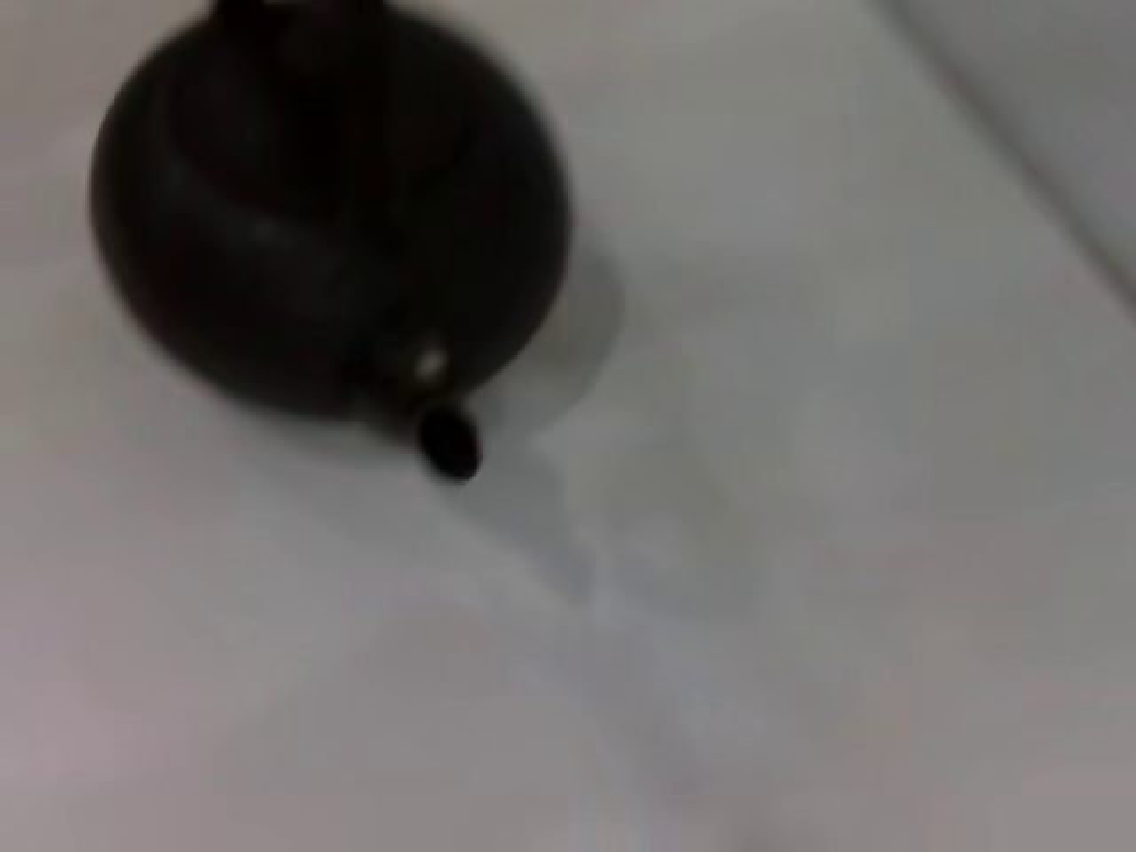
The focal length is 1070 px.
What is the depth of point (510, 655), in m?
0.278
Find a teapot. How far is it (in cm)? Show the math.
Location: (331, 197)
Edge pixels: (104, 119), (555, 296)
Size in pixels = √((555 − 104)² + (296 − 119)²) = 484 px
True size ≈ 11.6 cm
Distance = focal length × true size / size in pixels = 1070 × 11.6 / 484 = 25.6 cm
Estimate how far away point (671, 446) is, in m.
0.313
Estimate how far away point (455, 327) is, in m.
0.254
